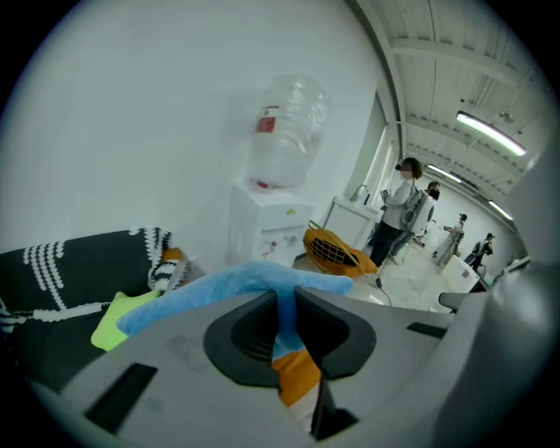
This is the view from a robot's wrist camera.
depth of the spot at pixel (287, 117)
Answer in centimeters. 37.4
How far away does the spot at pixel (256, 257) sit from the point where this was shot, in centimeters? 53.9
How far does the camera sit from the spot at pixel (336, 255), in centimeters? 63.8
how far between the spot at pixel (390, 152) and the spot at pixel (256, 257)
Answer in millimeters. 4022
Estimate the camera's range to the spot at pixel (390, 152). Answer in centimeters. 259.4
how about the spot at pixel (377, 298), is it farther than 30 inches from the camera yes
